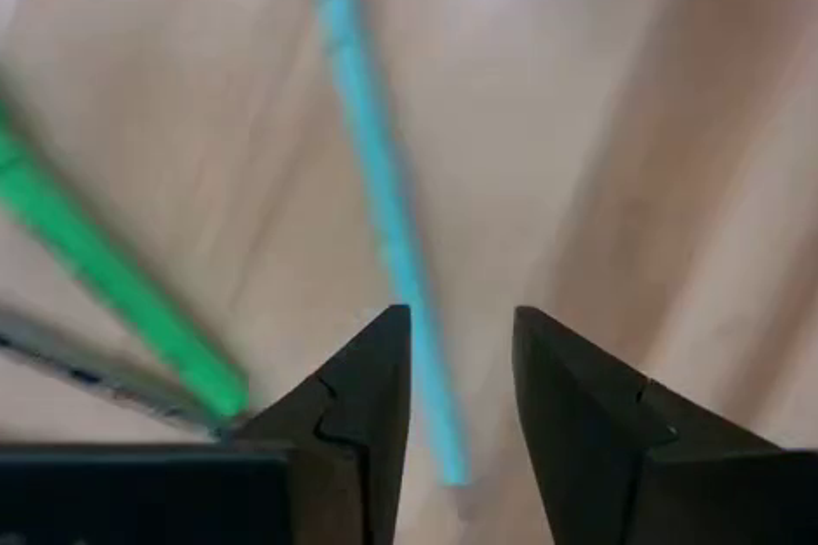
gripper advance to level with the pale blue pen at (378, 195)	37 mm
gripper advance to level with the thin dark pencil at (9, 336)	20 mm
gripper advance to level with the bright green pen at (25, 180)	20 mm
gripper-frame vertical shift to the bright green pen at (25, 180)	Up: 26 mm
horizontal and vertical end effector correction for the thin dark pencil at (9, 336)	Left: 108 mm; down: 12 mm
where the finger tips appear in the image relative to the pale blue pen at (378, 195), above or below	Below
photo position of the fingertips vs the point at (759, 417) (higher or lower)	Higher
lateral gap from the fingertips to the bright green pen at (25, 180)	Left: 95 mm
